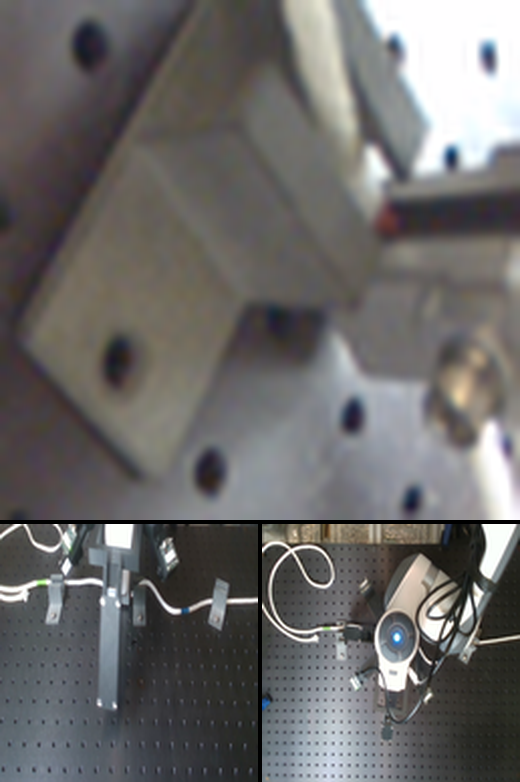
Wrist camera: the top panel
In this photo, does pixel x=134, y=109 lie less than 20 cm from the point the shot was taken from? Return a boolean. true
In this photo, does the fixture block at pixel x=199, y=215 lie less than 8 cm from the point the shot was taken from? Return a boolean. false
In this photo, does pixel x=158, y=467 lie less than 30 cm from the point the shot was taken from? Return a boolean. true
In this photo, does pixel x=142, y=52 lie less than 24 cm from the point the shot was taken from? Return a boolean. true
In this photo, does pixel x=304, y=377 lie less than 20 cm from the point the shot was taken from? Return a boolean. true
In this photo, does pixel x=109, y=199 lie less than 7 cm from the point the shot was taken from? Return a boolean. false
